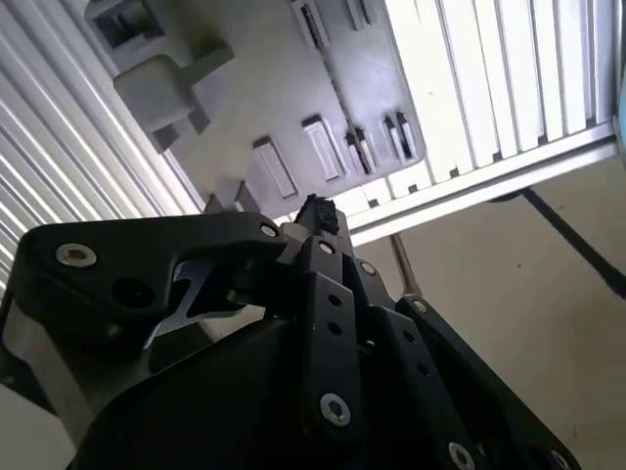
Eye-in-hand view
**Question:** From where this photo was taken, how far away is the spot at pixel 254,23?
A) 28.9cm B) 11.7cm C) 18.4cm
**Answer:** A)

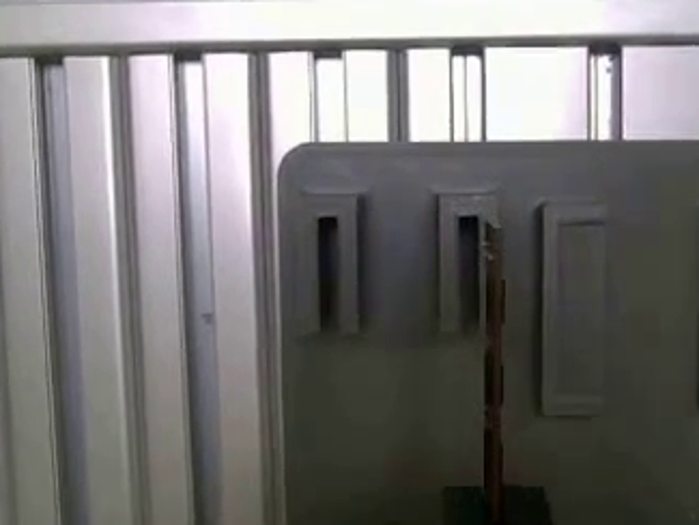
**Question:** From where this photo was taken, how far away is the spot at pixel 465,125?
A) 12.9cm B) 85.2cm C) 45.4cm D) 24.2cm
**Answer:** D)

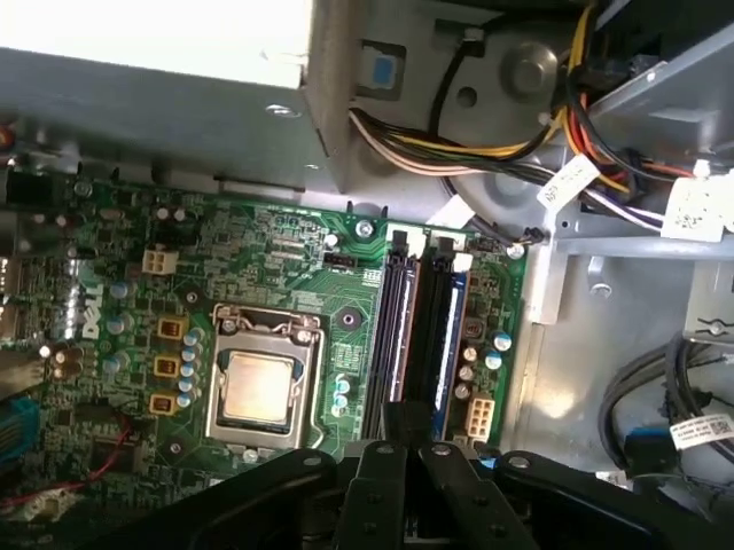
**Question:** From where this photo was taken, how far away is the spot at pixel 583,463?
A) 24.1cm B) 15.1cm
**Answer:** A)

